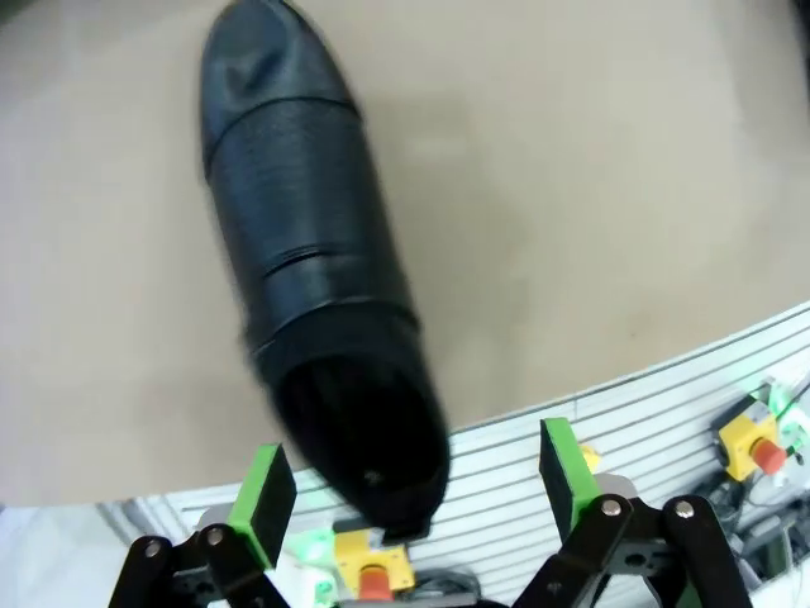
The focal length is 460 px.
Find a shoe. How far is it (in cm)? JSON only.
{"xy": [305, 253], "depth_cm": 17.2}
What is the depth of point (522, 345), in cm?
27.7
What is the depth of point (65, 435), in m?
0.274
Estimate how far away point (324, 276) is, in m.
0.171
